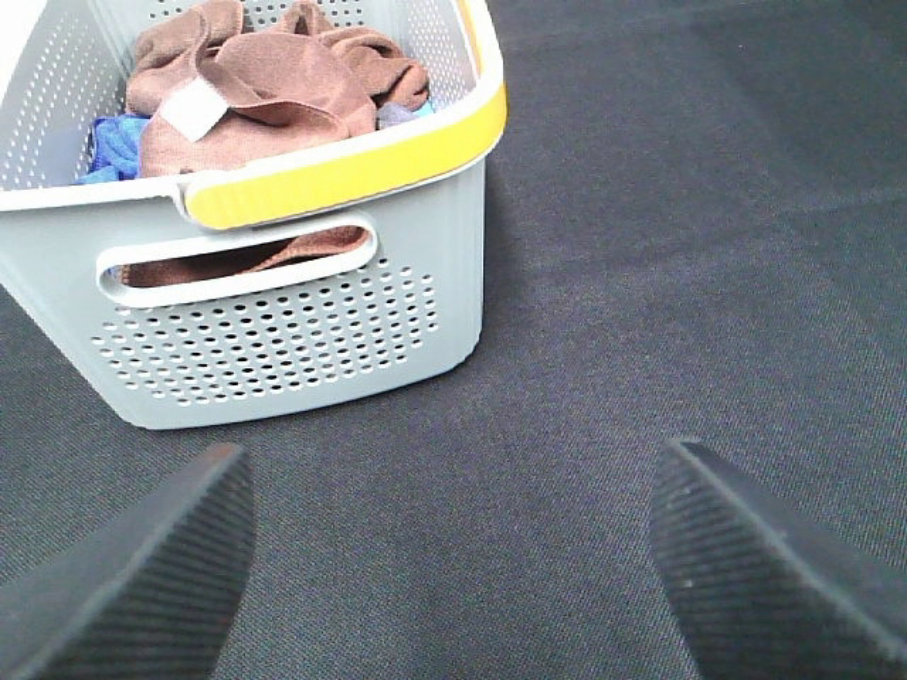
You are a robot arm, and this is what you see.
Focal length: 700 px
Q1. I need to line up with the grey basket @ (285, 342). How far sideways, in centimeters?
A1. Left by 8.3 centimeters

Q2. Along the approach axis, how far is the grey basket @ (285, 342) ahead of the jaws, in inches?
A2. 9.3 inches

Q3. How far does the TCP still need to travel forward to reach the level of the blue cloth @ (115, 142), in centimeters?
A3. 39.0 centimeters

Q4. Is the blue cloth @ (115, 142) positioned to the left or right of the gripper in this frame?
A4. Left

